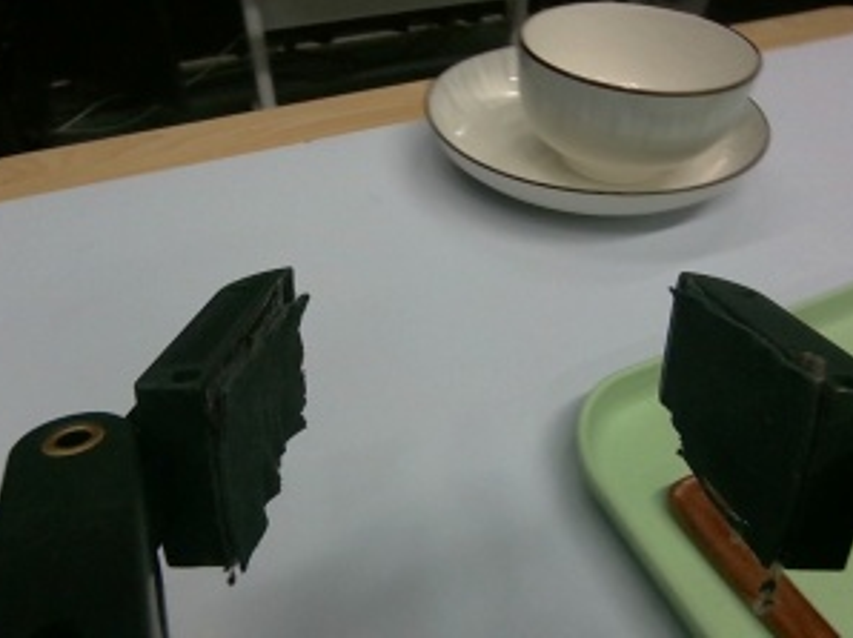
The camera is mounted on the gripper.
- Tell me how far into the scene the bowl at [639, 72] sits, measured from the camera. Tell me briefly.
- From the viewpoint of this photo, the bowl at [639, 72] is 33.4 centimeters away.
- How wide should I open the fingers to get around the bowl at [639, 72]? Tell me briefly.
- To grasp the bowl at [639, 72], the gripper must open about 9.9 centimeters.
